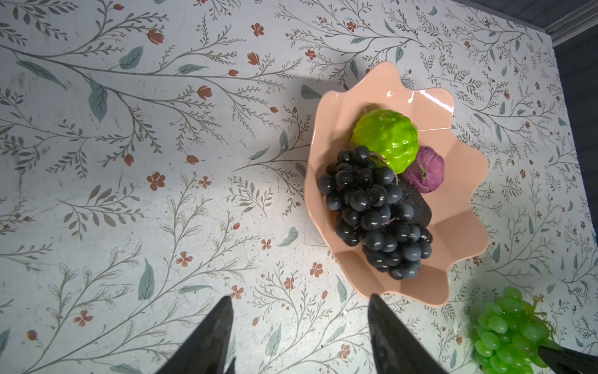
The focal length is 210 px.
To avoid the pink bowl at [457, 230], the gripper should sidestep left.
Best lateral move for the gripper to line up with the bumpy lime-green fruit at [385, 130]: right.
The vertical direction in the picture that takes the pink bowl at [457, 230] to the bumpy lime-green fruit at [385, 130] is up.
